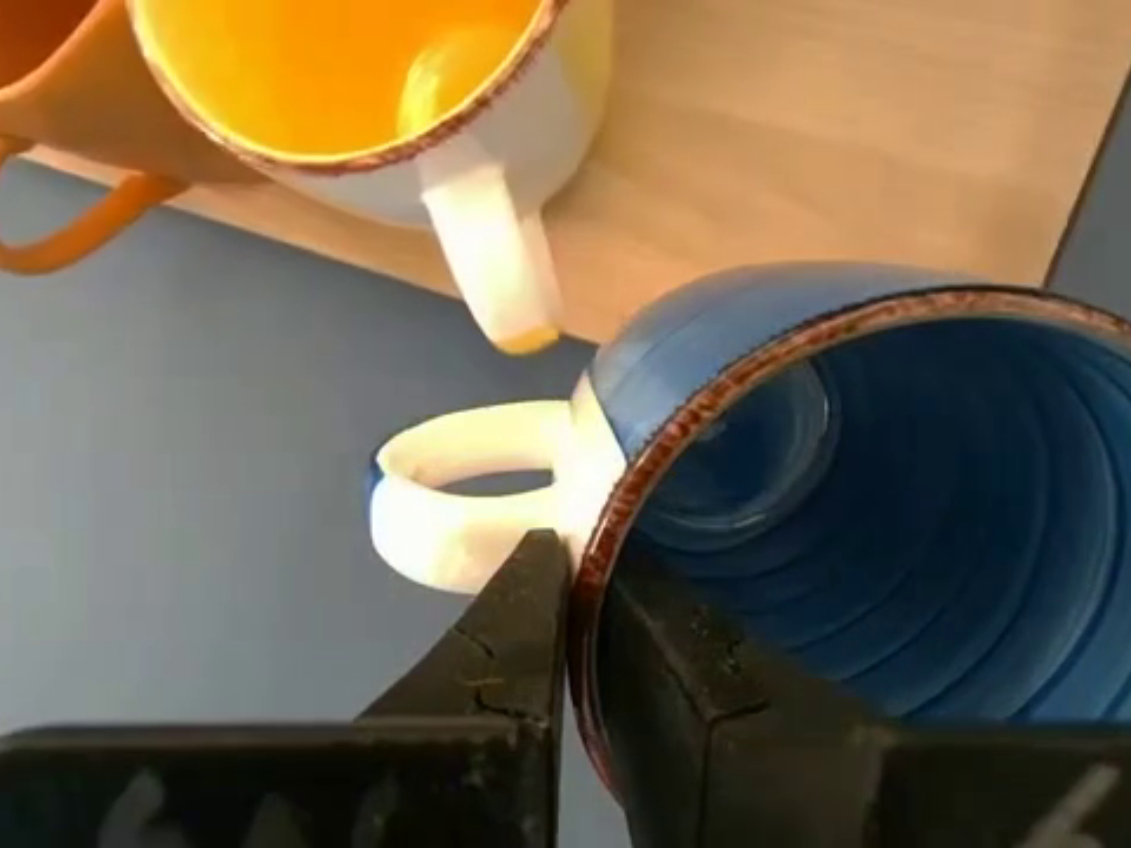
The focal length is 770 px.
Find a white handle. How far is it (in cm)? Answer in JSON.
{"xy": [493, 243], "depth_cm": 14.9}
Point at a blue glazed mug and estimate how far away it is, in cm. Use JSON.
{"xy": [922, 460], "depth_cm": 14.2}
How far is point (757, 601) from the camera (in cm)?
14.9
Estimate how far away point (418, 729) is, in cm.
3.6
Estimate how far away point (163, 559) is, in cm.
29.3
